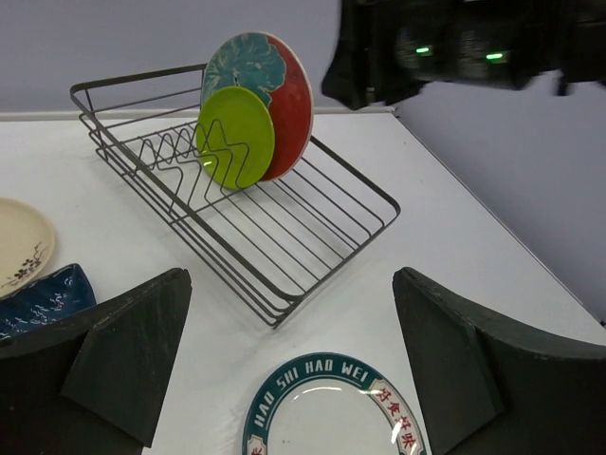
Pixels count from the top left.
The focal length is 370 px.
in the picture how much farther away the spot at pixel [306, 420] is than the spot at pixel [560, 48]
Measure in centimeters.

18.0

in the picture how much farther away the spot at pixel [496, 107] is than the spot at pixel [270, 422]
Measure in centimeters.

44.4

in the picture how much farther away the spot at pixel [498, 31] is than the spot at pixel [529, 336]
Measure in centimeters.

15.3

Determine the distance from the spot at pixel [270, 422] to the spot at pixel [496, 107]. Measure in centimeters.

80.1

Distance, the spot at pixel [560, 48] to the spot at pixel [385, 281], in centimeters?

40.4

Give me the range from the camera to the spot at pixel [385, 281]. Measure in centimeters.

57.3

